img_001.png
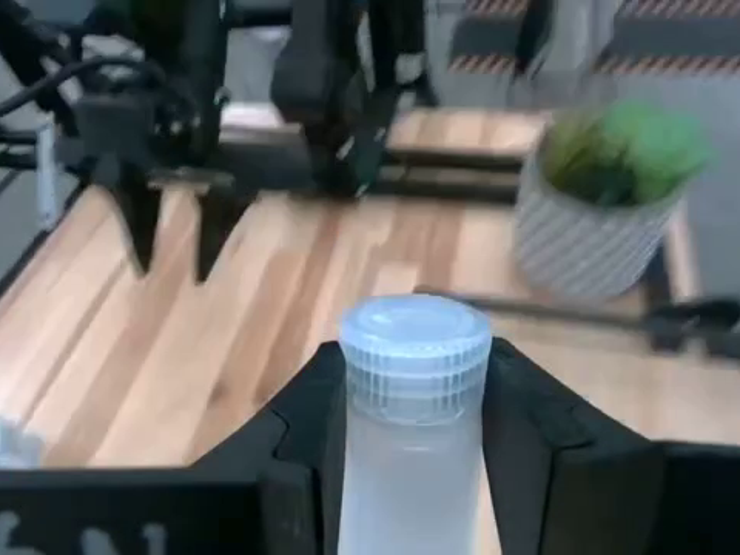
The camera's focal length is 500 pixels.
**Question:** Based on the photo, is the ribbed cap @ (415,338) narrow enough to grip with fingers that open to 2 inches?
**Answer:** Yep

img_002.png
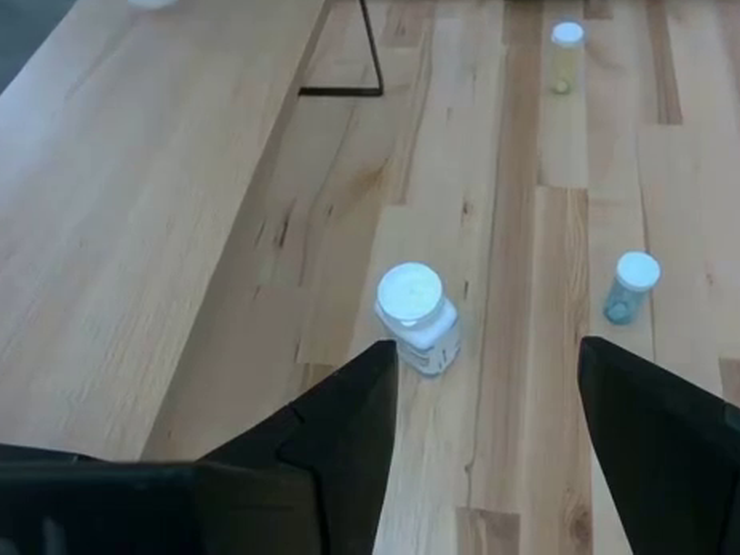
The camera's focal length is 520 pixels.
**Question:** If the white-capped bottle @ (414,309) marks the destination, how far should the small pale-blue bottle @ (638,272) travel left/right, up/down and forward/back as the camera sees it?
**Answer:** Left: 5.5 inches / down: 0.8 inches / back: 1.0 inches

